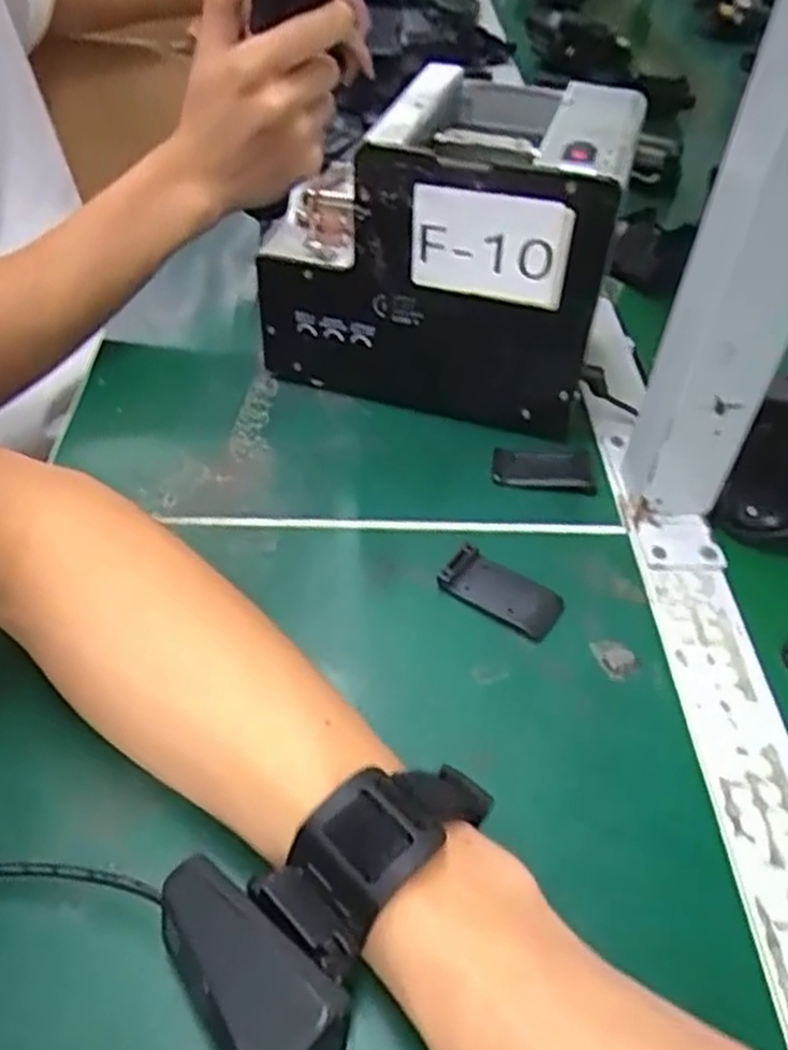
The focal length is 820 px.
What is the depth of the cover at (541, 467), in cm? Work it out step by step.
Edges: (491, 470), (591, 471)
Physical span ≈ 5.5 cm
Span in pixels = √((591 - 491)² + (471 - 470)²) = 100 px
Distance = focal length × physical span / span in pixels = 820 × 5.5 / 100 = 45.1 cm
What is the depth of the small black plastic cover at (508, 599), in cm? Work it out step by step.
Edges: (446, 563), (555, 624)
Physical span ≈ 5.8 cm
Span in pixels = √((555 - 446)² + (624 - 563)²) = 125 px
Distance = focal length × physical span / span in pixels = 820 × 5.8 / 125 = 38.0 cm
